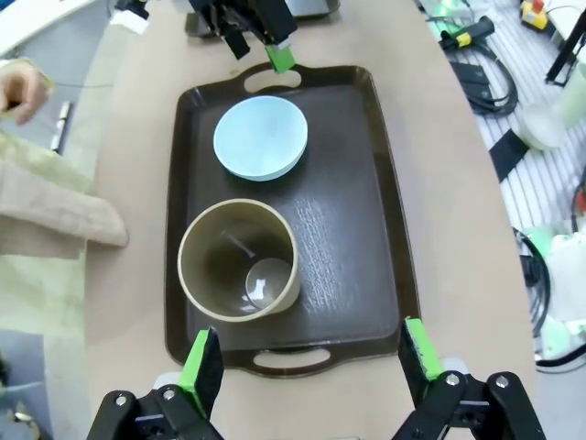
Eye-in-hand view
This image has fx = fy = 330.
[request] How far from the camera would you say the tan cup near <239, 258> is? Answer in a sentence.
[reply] The distance from the camera to the tan cup near <239, 258> is 0.337 m.
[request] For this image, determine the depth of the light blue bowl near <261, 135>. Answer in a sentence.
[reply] Seen from the camera, the light blue bowl near <261, 135> lies at a depth of 0.383 m.
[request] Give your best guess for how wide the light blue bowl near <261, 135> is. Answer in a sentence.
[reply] To fit around the light blue bowl near <261, 135>, the fingers should spread 0.113 m.
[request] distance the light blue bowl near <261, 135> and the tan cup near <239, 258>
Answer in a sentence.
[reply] In the real scene, the light blue bowl near <261, 135> and the tan cup near <239, 258> are separated by 0.149 m, point to point.
